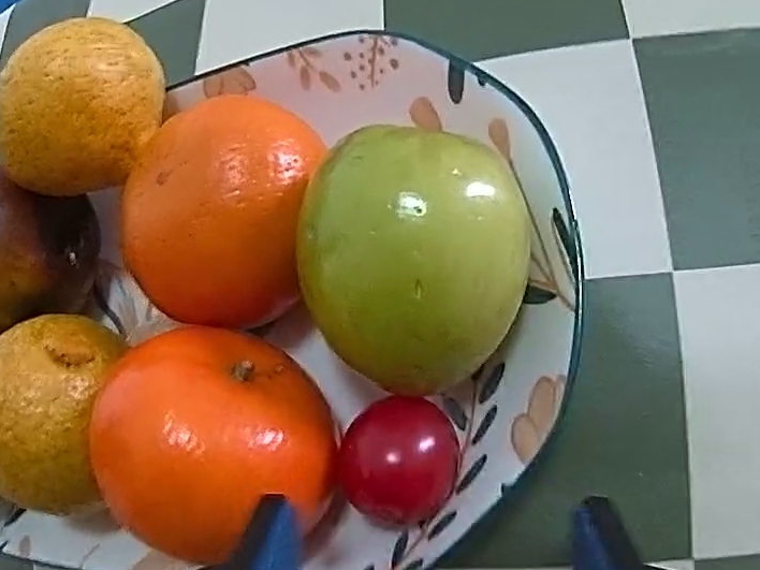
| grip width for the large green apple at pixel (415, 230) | 5.0 centimeters |
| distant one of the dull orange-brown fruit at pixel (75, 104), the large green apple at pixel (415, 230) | the dull orange-brown fruit |
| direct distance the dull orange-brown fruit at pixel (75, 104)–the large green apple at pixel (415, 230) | 11.1 centimeters |
